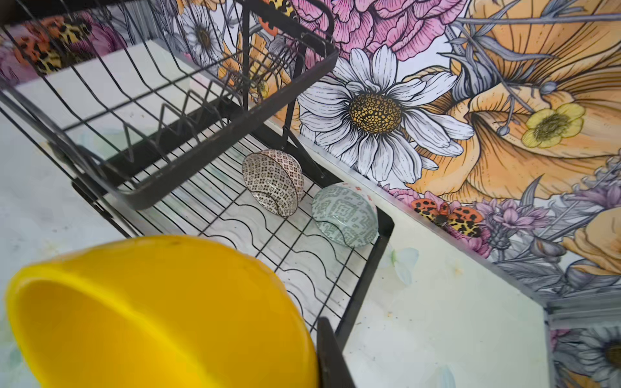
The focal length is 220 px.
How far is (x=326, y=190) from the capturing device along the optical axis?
377 mm

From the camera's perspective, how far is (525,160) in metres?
0.349

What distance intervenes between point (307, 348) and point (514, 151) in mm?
457

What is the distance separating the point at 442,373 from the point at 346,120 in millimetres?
462

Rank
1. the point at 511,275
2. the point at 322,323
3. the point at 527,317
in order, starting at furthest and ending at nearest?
the point at 511,275
the point at 527,317
the point at 322,323

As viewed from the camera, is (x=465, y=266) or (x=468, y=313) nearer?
(x=468, y=313)

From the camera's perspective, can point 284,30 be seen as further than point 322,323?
Yes

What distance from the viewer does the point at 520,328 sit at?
1.402ft

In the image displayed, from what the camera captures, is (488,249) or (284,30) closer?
(284,30)

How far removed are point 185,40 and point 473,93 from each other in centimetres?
65.7

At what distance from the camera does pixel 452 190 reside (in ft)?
1.465

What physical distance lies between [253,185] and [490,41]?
15.35 inches

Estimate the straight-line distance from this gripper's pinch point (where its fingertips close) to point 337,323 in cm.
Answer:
27.0

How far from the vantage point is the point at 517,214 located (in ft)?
1.344

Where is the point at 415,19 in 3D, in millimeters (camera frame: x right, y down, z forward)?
(159, -249, 311)

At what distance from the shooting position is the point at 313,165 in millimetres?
407

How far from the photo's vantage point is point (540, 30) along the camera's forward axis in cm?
26.1

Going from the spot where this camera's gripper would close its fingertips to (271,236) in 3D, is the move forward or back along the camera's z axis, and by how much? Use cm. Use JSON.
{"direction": "forward", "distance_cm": 27.7}

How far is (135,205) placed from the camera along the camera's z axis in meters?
0.125

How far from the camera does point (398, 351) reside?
0.352m

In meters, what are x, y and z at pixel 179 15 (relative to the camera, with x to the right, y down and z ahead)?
(-0.302, -0.430, 0.524)

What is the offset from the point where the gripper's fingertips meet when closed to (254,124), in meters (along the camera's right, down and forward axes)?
(-0.040, -0.113, 0.084)

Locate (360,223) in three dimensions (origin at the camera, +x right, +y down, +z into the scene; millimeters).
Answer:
(103, 32, 402)

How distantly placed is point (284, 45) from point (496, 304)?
25.57 inches

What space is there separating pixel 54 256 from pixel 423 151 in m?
0.616

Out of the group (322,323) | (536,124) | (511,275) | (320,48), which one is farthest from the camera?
(511,275)

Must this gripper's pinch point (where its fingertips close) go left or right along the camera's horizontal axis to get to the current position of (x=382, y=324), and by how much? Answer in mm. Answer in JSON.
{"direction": "right", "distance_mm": 133}
